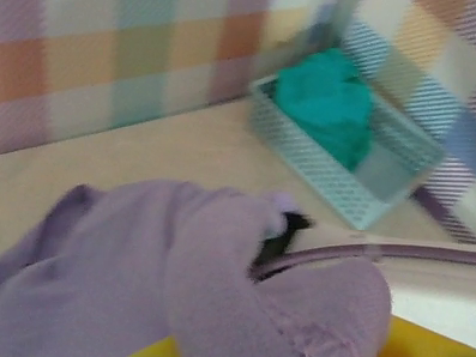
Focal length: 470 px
Edge to edge, the garment spans 178 mm.
In this image, the depth of the garment is roughly 752 mm.
